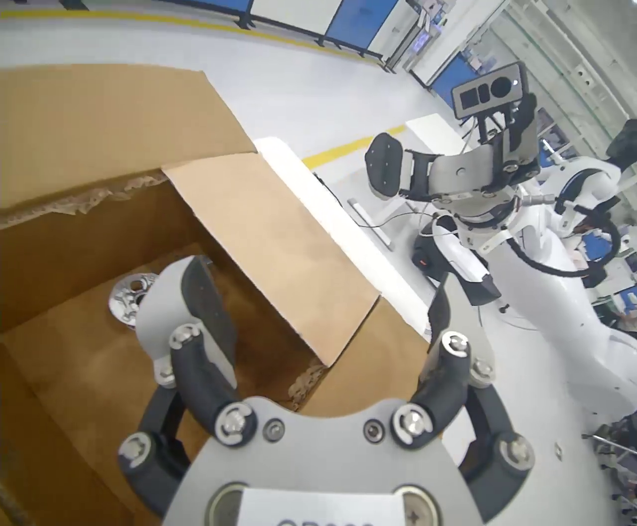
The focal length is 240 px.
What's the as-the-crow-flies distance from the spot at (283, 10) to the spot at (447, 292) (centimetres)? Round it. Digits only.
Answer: 340
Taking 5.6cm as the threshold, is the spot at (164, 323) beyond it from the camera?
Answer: Yes
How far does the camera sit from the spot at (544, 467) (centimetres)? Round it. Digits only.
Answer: 159
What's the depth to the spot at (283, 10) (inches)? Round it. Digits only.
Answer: 89
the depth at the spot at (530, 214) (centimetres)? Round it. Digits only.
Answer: 25
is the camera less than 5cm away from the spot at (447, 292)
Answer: No
